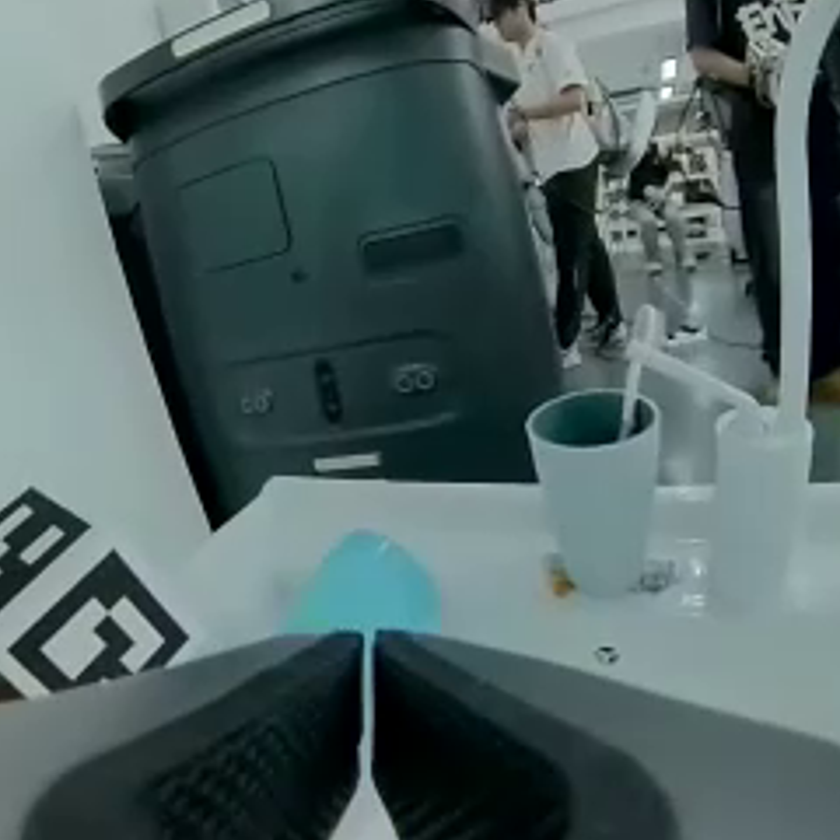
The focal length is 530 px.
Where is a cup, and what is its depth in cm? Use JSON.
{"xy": [593, 488], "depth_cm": 29.3}
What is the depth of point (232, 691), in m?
0.075
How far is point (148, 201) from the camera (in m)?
0.697
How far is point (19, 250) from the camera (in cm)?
55.2
